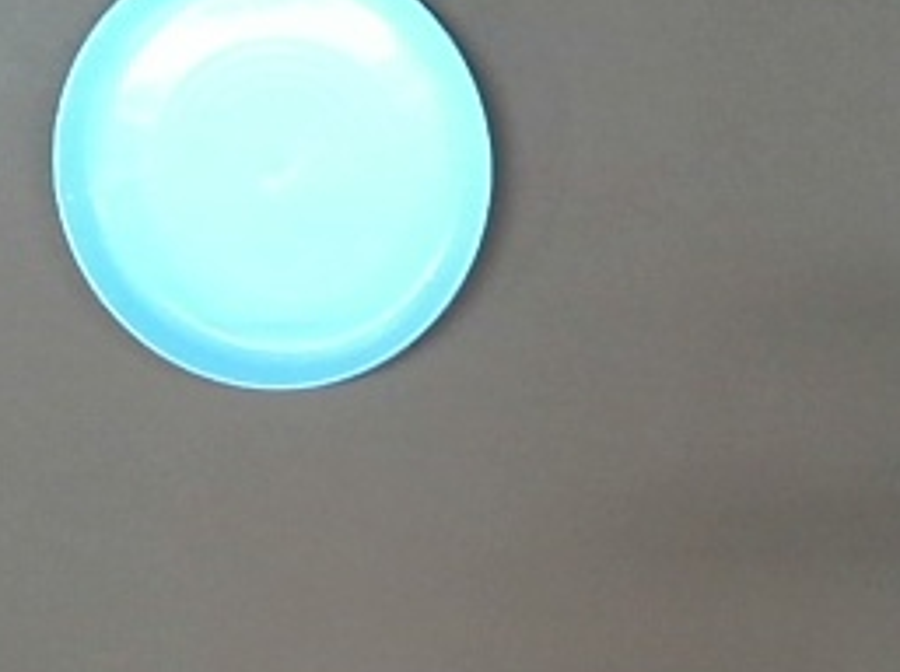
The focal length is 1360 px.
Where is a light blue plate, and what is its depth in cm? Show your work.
Pixel: (274, 124)
Edges: (54, 164), (492, 164)
Size in the image = 492 - 54 = 438 px
Actual size: about 18.6 cm
Distance from the camera = focal length * actual size / size in the image = 1360 * 18.6 / 438 = 57.8 cm
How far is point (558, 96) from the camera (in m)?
0.571
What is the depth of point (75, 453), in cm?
61.8
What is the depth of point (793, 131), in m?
0.567
